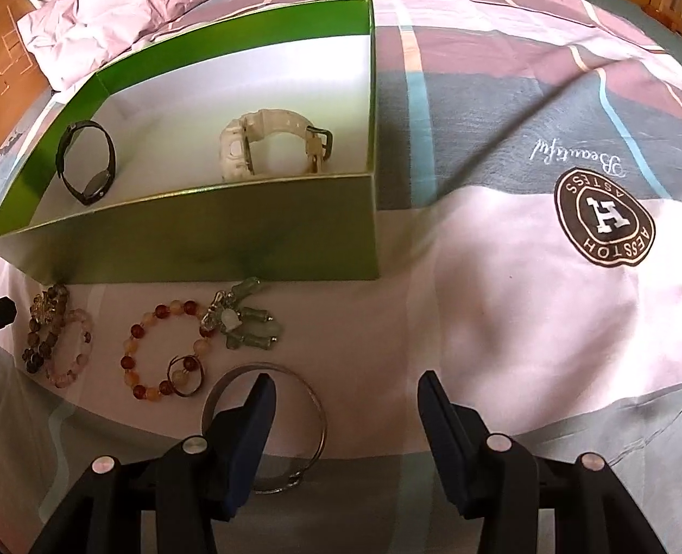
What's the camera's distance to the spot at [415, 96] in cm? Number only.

22.5

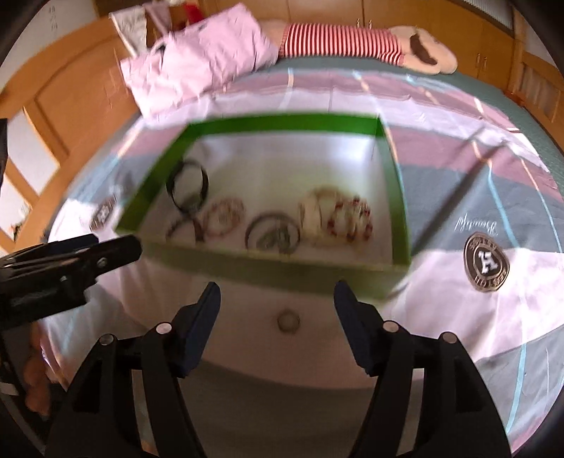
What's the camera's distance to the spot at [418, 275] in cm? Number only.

18.2

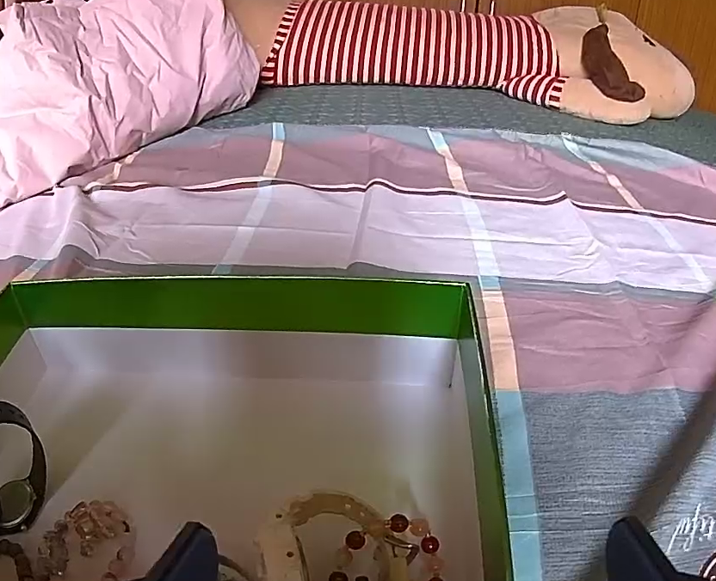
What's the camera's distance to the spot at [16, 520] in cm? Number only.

21.5

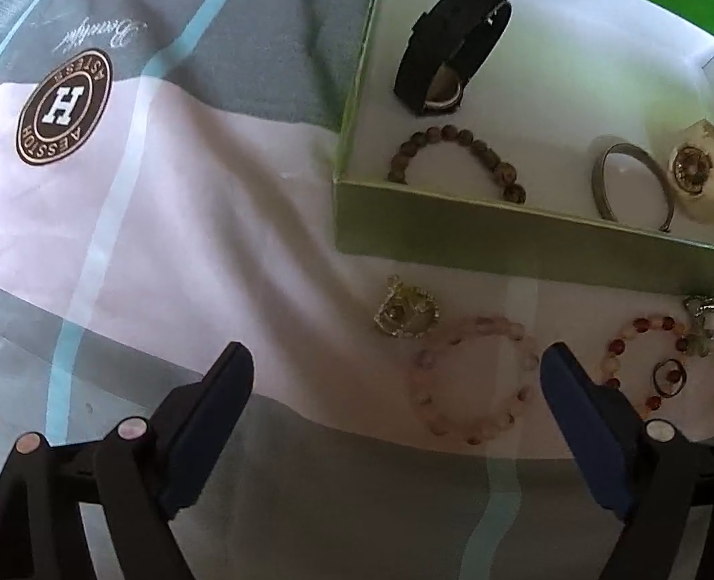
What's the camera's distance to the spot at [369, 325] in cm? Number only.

17.1

